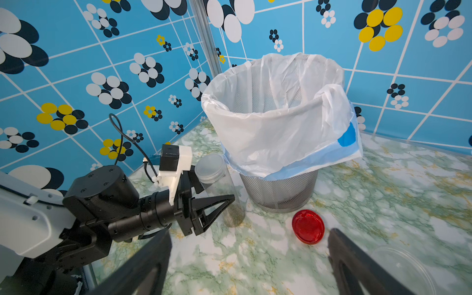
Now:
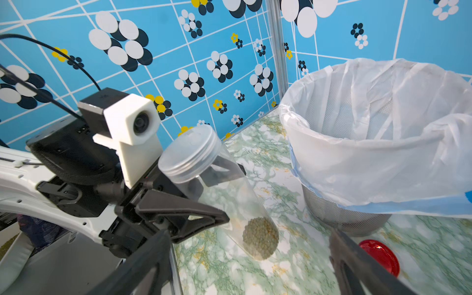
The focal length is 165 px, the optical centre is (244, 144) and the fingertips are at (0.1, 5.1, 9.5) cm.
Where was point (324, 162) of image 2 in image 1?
[243, 140]
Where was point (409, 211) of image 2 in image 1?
[311, 167]
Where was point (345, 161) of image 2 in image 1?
[258, 134]
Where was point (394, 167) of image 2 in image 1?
[296, 133]
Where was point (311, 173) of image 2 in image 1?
[237, 155]
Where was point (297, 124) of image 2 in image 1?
[214, 108]
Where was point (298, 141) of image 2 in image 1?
[219, 126]
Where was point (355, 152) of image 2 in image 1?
[263, 123]
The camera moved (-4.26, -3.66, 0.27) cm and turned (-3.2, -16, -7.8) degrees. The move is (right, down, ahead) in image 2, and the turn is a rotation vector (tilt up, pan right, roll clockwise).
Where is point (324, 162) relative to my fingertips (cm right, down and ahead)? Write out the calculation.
Match in image 1: (243, 140)
Lens distortion: small
Corrected for the turn = (243, 140) rotated by (3.2, 16, 7.8) degrees = (291, 134)
Parallax in x = 291 − 324 = -33 px
Pixels from centre = 291 − 244 = 47 px
Depth = (focal length × move right − pixels from centre × move ahead) ÷ parallax = (165 × (-4.26) − 47 × 0.27) ÷ (-33) = (-702.9 − 12.69) ÷ (-33) = -715.59 ÷ (-33) = 21.7 cm
Right of the camera = (x − centre x) × depth ÷ focal length = (324 − 244) × 21.7 ÷ 165 = 10.5 cm
Down from the camera = (y − centre y) × depth ÷ focal length = (162 − 144) × 21.7 ÷ 165 = 2.4 cm
From the fingertips = (right, down, depth) − fingertips = (10.5, 2.4, 21.7) − (0.1, 5.1, 9.5) = (10.4, -2.7, 12.2) cm
Between the fingers? no
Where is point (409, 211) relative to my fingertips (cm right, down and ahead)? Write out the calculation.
Match in image 1: (311, 167)
Lens distortion: small
Corrected for the turn = (311, 167) rotated by (3.2, 16, 7.8) degrees = (368, 175)
Parallax in x = 368 − 409 = -41 px
Pixels from centre = 368 − 244 = 124 px
Depth = (focal length × move right − pixels from centre × move ahead) ÷ parallax = (165 × (-4.26) − 124 × 0.27) ÷ (-41) = (-702.9 − 33.48) ÷ (-41) = -736.38 ÷ (-41) = 18.0 cm
Right of the camera ≈ 18.0 cm
Down from the camera ≈ 6.9 cm
From the fingertips = (right, down, depth) − fingertips = (18.0, 6.9, 18.0) − (0.1, 5.1, 9.5) = (17.9, 1.8, 8.5) cm
Between the fingers? no
